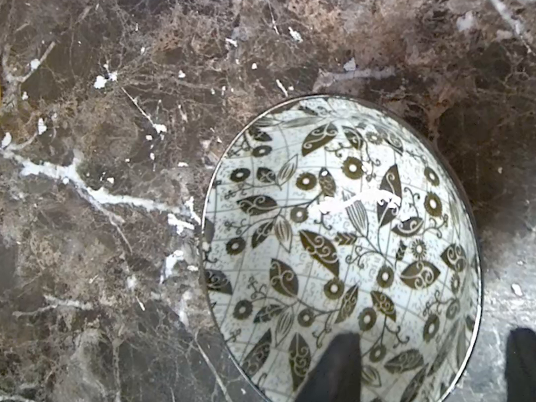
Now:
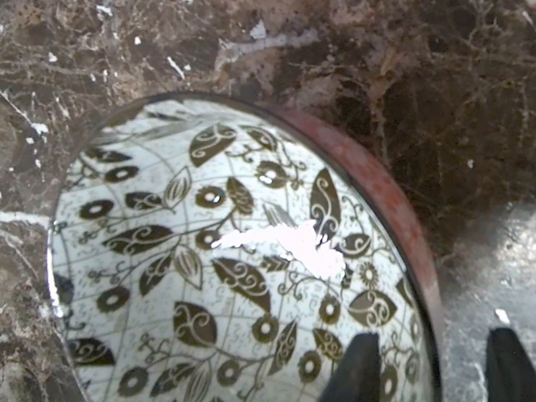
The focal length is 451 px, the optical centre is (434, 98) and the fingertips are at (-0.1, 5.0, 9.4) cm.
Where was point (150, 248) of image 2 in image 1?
[262, 213]
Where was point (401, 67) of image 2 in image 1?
[454, 97]
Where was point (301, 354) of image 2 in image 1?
[360, 310]
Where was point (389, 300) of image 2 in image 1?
[434, 267]
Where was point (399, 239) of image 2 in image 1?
[456, 214]
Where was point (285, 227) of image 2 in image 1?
[357, 210]
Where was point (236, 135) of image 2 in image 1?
[337, 134]
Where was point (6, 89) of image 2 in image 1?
[137, 96]
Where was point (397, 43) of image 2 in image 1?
[452, 80]
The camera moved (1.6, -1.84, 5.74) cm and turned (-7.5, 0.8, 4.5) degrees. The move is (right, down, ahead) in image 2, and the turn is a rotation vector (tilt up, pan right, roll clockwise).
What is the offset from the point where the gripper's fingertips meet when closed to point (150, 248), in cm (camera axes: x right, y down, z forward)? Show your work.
Same point in image 1: (262, 213)
Lens distortion: small
Corrected for the turn = (262, 213) rotated by (7.5, -0.8, -4.5) degrees = (266, 165)
Shift in x = 266 - 150 = 116 px
Pixels from centre = 266 - 434 = -168 px
Depth = (focal length · move right - pixels from centre · move ahead) / shift = (451 · 1.6 - (-168) · 5.74) / 116 = (721.6 - (-964.32)) / 116 = 1685.92 / 116 = 14.5 cm
Right of the camera ≈ -9.1 cm
Down from the camera ≈ 4.5 cm
Offset = (right, down, depth) - fingertips = (-9.1, 4.5, 14.5) - (-0.1, 5.0, 9.4) = (-9.0, -0.5, 5.1) cm
Would the fingertips close on that exact spot? no
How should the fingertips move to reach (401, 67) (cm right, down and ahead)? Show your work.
Same point in image 1: (454, 97)
Lens distortion: small
Corrected for the turn = (454, 97) rotated by (7.5, -0.8, -4.5) degrees = (445, 36)
Shift in x = 445 - 401 = 44 px
Pixels from centre = 445 - 434 = 11 px
Depth = (focal length · move right - pixels from centre · move ahead) / shift = (451 · 1.6 - 11 · 5.74) / 44 = (721.6 - 63.14) / 44 = 658.46 / 44 = 15.0 cm
Right of the camera = (x - centre x) · depth / focal length = (401 - 434) · 15.0 / 451 = -1.1 cm
Down from the camera = (y - centre y) · depth / focal length = (67 - 98) · 15.0 / 451 = -1.0 cm
Offset = (right, down, depth) - fingertips = (-1.1, -1.0, 15.0) - (-0.1, 5.0, 9.4) = (-1.0, -6.0, 5.6) cm
Would the fingertips close on that exact spot? no
